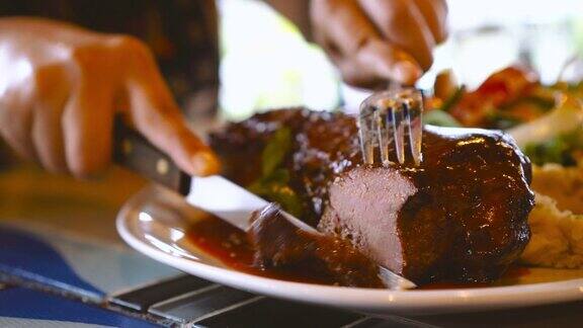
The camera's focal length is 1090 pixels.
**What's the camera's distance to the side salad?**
~26.5 in

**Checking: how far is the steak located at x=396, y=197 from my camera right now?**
~16.7 in

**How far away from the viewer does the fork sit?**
~17.9 in

